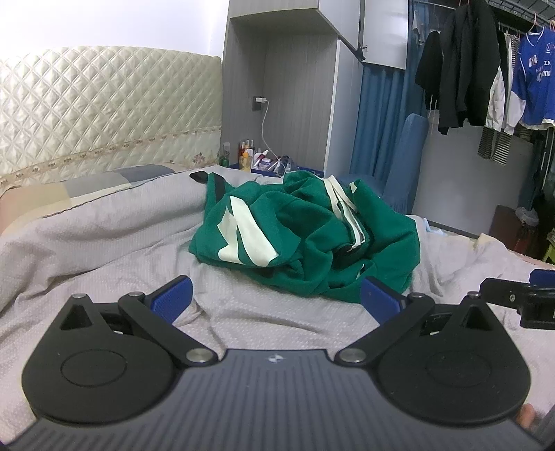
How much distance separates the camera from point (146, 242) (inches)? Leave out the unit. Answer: 19.5
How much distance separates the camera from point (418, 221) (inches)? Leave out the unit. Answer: 24.2
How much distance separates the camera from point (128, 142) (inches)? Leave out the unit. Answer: 29.8
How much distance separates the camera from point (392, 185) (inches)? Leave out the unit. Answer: 54.7
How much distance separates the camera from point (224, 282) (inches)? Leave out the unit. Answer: 16.8
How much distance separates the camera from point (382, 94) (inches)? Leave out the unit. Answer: 70.4
